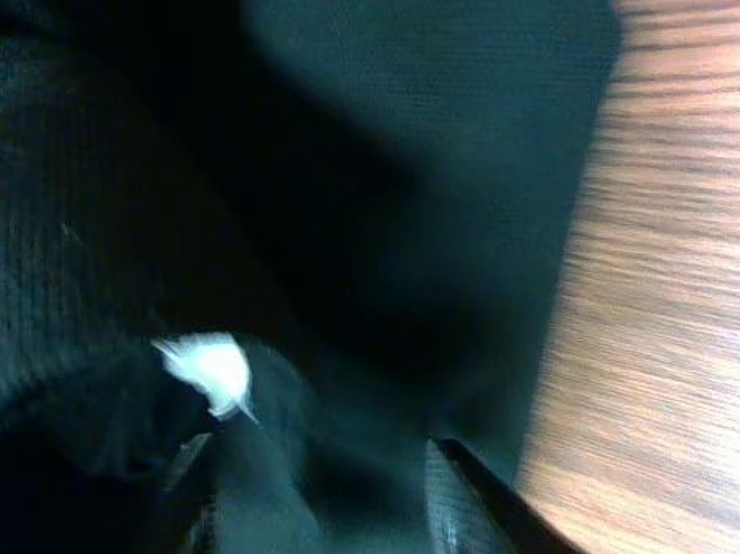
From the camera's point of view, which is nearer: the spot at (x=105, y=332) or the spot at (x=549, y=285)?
the spot at (x=105, y=332)
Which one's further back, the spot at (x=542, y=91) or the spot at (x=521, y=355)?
the spot at (x=521, y=355)
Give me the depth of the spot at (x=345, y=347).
roughly 12.3 centimetres
